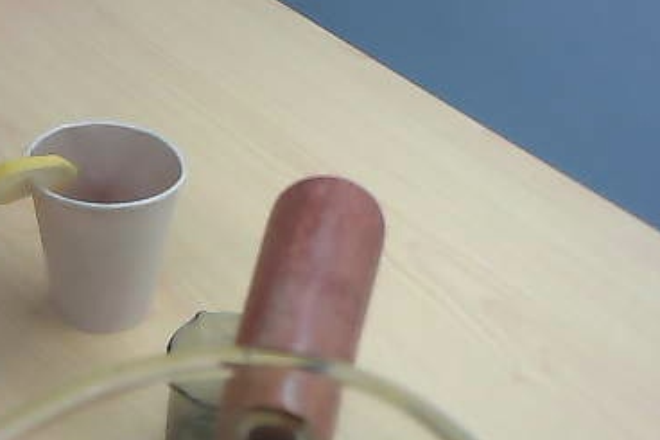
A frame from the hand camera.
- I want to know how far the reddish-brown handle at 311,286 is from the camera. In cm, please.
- 10.5 centimetres
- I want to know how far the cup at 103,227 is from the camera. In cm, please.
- 38.5 centimetres
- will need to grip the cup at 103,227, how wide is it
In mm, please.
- 64 millimetres
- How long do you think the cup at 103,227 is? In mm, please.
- 110 millimetres
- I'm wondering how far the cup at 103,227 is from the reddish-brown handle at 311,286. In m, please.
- 0.300 metres
